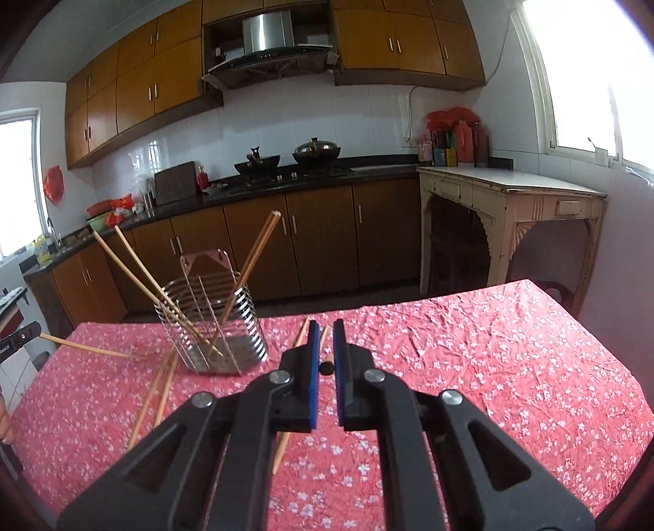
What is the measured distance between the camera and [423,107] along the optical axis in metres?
1.63

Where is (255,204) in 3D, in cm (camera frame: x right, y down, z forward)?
(-40.0, -35.4, 135.5)

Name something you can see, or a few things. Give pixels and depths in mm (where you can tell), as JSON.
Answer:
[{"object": "red tablecloth", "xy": [490, 367], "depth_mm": 281}, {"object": "pale side table", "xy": [510, 196], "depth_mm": 590}, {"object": "wire holder", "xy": [212, 327]}]

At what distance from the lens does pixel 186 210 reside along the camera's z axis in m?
1.34

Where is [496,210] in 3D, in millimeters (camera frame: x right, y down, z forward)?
(548, -181, 658)

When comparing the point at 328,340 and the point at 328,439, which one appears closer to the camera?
the point at 328,439

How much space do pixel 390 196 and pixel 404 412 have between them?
143.5 cm

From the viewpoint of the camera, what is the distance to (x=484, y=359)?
29.8 cm

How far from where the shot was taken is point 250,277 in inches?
60.99

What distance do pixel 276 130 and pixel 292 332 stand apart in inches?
68.36

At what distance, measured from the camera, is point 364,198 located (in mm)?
1381

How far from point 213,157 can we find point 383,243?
1460 millimetres

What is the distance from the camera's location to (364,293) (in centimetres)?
164.5

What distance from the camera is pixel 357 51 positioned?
115.2cm

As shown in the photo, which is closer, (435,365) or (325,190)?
(435,365)

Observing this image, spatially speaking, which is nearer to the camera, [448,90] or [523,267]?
[523,267]

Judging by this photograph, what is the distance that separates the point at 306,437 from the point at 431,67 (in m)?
1.97

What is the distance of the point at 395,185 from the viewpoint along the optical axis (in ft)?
4.45
